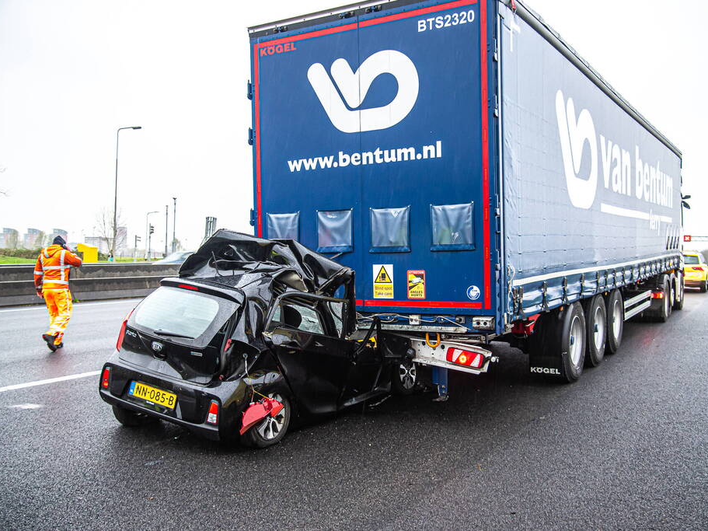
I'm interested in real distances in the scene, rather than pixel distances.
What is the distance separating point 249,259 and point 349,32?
2460 millimetres

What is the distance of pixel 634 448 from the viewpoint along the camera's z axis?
4753 mm

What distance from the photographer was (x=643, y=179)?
11379 mm

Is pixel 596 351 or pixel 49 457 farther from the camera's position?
pixel 596 351

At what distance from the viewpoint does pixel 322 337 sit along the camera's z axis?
5184 millimetres

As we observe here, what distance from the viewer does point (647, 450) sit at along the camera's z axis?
15.5ft

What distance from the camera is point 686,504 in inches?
145

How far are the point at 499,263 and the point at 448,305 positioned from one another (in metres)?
0.61

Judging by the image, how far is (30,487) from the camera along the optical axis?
155 inches

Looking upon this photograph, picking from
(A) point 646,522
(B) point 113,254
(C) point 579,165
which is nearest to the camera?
(A) point 646,522

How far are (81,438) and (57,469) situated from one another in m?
0.67

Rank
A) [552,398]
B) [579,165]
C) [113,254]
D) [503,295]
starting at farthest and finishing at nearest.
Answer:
[113,254], [579,165], [552,398], [503,295]

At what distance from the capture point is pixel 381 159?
5.83 m

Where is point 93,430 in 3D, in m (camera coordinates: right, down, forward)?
(-2.22, 1.41, 5.14)

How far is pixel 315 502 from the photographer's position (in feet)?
12.3

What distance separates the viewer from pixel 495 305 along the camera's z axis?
5284 mm

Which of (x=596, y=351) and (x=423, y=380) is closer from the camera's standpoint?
(x=423, y=380)

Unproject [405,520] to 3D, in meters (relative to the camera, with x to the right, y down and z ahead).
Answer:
(0.30, 1.49, 3.48)

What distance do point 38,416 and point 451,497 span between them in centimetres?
391

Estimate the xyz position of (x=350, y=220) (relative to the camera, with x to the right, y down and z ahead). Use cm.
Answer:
(-3, -46, 602)

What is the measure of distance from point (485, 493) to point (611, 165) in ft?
21.9

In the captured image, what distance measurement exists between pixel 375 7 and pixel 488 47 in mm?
1229

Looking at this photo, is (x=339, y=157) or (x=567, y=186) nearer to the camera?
(x=339, y=157)
